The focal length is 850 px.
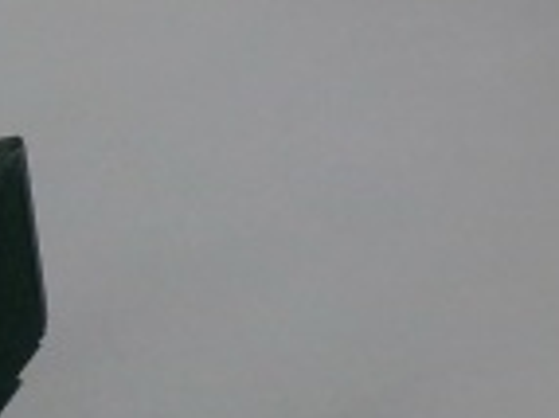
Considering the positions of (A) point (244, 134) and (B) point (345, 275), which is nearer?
(B) point (345, 275)

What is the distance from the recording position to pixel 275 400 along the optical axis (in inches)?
8.25

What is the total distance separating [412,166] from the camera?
278 millimetres

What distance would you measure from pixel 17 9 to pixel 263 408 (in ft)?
0.595

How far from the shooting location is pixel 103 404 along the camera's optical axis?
0.671ft

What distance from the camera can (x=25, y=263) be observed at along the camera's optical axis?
0.288 feet

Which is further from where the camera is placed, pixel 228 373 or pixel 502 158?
pixel 502 158

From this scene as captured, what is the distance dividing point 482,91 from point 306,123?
0.076 meters

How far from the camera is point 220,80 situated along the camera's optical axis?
297 mm

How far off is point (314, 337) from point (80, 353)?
0.190 feet

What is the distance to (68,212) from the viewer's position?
0.244 metres

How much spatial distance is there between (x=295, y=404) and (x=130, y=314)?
1.89 inches

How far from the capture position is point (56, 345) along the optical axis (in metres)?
0.214

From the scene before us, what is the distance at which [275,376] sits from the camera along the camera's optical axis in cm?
21.4

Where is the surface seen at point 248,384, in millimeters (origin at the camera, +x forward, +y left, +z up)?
(211, 7, -42)

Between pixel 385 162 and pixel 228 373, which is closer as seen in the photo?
pixel 228 373

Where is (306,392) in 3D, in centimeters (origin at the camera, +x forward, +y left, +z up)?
(21.2, -0.7, -4.5)

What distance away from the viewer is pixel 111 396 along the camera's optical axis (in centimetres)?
20.6

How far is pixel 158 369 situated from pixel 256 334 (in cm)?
2.6

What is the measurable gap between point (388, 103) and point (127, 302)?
4.96 inches

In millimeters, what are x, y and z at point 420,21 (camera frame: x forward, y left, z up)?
(348, -59, 79)
